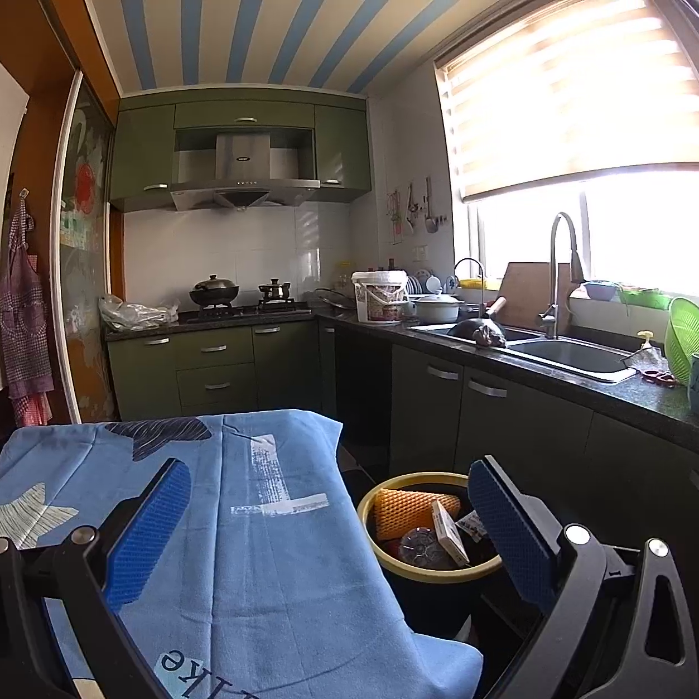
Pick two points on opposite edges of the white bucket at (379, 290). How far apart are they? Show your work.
Actual size ~ 21.3 cm
Edge pixels: (355, 298), (406, 296)
Size in pixels = sqrt((406 - 355)**2 + (298 - 296)**2) = 51 px
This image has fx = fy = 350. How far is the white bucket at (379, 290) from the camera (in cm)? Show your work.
Distance from the camera = focal length * actual size / size in pixels = 350 * 21.3 / 51 = 146.2 cm
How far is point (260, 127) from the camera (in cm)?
181.3
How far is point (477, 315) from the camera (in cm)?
135.9
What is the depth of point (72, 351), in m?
1.250
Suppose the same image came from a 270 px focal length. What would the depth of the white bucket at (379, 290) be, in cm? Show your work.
Distance from the camera = focal length * actual size / size in pixels = 270 * 21.3 / 51 = 112.8 cm
